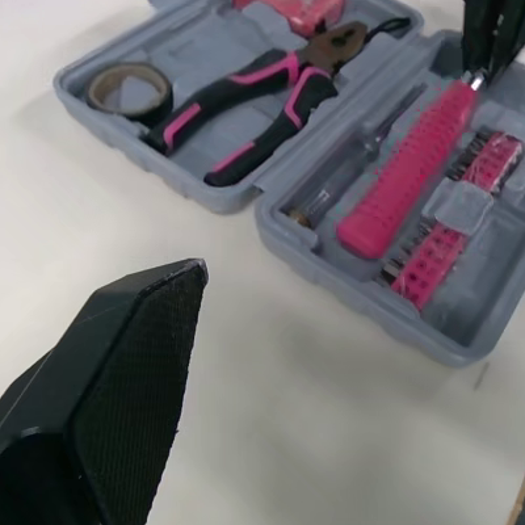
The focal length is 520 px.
> Could you estimate the x, y, z coordinates of the tape roll relative to the camera? I'd like them in cm, and the axes are x right, y down, z forward.
(-12.3, -8.2, 27.4)
